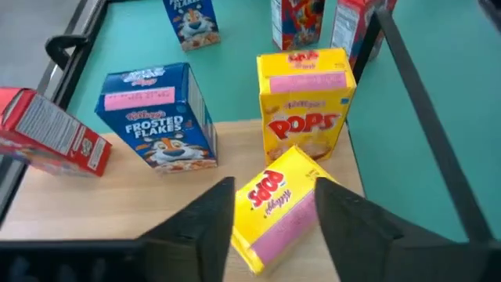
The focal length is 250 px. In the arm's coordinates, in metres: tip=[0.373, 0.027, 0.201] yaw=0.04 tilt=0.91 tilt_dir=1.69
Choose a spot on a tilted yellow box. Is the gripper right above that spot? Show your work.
Tilted yellow box: pixel (282, 207)
Spot straight below the gripper: (278, 211)
Offset right in the image ≈ 0.002 m
Offset up in the image ≈ 0.001 m
Image right, in the arm's axes = (cos(yaw), sin(yaw)) = (cos(0.04), sin(0.04)) = (0.999, 0.040)
Image up, in the arm's axes = (-sin(yaw), cos(yaw)) = (-0.040, 0.999)
Move = offset right * image right + offset up * image up = 0.002 * (0.999, 0.040) + 0.001 * (-0.040, 0.999) = (0.002, 0.001) m
Target = tip + move = (0.373, 0.027) + (0.002, 0.001) = (0.375, 0.028) m
Length of the move = sqrt(0.002^2 + 0.001^2) = 0.002 m
Lined up (within 0.02 m)? 0.002 < 0.02, so yes
